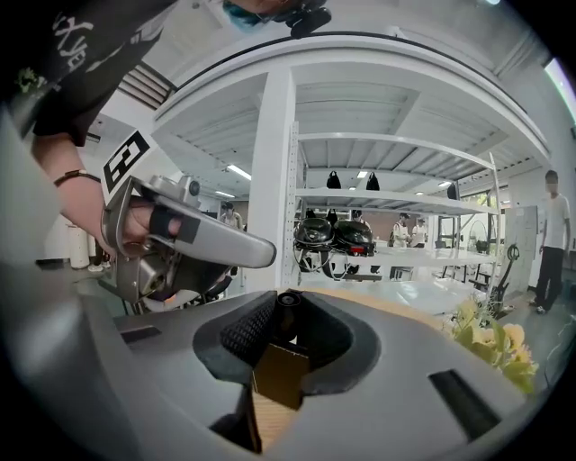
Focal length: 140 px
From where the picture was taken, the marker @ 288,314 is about 0.10 metres away.
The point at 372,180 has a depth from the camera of 1.28 metres.
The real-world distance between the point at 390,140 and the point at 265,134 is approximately 0.88 metres.
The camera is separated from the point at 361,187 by 4.09 metres.
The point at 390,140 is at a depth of 0.72 metres.
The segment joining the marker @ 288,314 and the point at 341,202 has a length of 1.18 metres.
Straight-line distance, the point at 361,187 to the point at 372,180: 3.28 metres.
